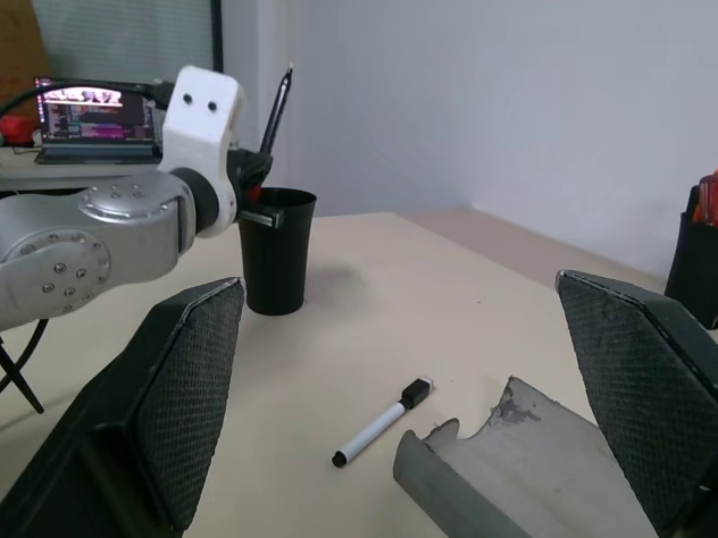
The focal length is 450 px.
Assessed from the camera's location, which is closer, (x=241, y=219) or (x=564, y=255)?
(x=241, y=219)

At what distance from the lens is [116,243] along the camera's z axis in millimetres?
244

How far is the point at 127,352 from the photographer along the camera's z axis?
0.06 metres

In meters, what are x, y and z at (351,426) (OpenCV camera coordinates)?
(-0.005, 0.108, 0.306)

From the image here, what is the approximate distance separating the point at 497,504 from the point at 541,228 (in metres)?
0.61

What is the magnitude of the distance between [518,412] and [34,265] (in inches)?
11.78

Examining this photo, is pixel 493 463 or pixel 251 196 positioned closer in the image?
pixel 493 463

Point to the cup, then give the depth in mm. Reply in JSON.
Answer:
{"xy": [275, 262], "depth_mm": 416}

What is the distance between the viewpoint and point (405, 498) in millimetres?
256

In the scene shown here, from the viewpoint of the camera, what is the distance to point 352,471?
0.27 meters

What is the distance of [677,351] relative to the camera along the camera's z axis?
64mm

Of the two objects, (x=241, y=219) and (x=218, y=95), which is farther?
(x=241, y=219)

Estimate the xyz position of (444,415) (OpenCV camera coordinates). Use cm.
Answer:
(6.2, 10.6, 32.2)

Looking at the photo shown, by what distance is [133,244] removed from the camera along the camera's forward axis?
25.1 centimetres

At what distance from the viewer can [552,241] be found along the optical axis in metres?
0.74

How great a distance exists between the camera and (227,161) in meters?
0.32

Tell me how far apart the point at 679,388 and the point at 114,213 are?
25.9 cm

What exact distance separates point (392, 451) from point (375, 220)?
525 mm
